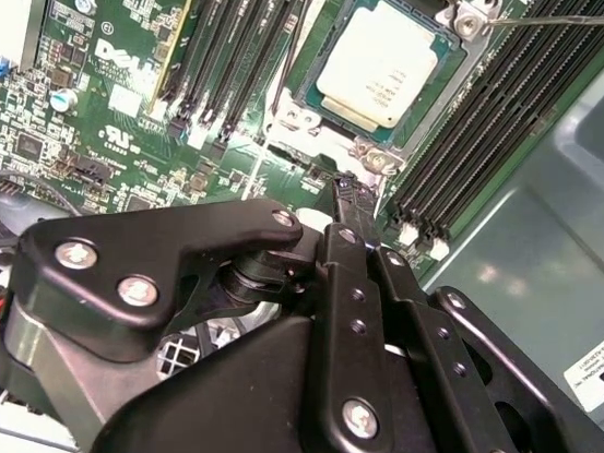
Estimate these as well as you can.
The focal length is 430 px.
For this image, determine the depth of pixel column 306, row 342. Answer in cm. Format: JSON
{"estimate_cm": 8.1}
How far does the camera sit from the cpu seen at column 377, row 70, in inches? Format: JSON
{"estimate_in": 7.3}
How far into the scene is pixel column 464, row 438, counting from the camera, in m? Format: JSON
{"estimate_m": 0.068}
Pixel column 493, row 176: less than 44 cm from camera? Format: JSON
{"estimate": true}
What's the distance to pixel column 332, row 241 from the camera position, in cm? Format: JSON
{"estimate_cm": 11.7}
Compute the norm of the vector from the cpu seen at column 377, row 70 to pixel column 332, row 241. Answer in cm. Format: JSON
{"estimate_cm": 10.2}
